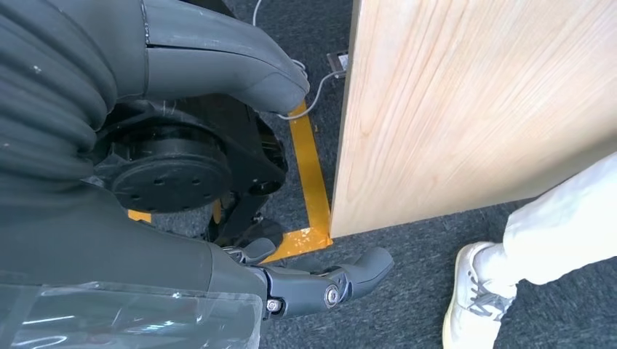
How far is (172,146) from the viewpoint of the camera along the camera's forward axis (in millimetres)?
267

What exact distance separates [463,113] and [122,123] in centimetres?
35.5

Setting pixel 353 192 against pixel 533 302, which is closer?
pixel 353 192

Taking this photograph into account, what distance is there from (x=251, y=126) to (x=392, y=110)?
6.73 inches

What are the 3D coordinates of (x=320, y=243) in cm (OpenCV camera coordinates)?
(3.3, 16.4, 79.6)

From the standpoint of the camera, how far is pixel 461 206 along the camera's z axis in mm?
743

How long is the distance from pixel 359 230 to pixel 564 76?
0.51 m

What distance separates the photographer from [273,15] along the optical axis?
106.0cm

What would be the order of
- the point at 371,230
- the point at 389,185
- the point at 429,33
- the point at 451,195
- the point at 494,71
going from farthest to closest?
the point at 371,230 → the point at 451,195 → the point at 389,185 → the point at 494,71 → the point at 429,33

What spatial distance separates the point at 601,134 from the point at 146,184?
26.21 inches

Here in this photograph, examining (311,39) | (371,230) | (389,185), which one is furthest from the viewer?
(311,39)

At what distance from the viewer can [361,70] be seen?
268mm

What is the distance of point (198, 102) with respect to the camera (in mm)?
301

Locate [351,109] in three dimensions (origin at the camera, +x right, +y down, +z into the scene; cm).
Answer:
(4.5, -7.0, 31.6)

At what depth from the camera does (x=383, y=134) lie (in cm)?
37.5

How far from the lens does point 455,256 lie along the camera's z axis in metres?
0.75

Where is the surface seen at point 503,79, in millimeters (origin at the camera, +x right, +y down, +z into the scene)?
(203, -103, 321)

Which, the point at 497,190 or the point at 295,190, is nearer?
the point at 497,190

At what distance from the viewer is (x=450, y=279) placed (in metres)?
0.74

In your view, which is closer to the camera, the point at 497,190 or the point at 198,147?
the point at 198,147

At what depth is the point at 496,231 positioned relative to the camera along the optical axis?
0.77 meters

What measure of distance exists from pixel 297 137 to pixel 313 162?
92mm

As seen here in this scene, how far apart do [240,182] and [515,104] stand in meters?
0.35
